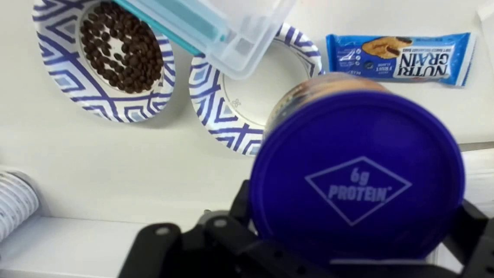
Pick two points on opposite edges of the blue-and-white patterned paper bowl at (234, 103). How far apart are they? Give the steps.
Actual span ≈ 14.0 cm
Edges: (206, 128), (291, 26)
Span in the image = √((291 - 206)² + (128 - 26)²) = 133 px
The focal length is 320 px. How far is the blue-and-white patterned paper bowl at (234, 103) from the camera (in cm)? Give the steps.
Depth = focal length · actual span / span in the image = 320 · 14.0 / 133 = 33.7 cm
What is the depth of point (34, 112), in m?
0.43
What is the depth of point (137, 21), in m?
0.34
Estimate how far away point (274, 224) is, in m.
0.13
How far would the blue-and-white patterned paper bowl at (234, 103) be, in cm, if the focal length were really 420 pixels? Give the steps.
Depth = focal length · actual span / span in the image = 420 · 14.0 / 133 = 44.2 cm
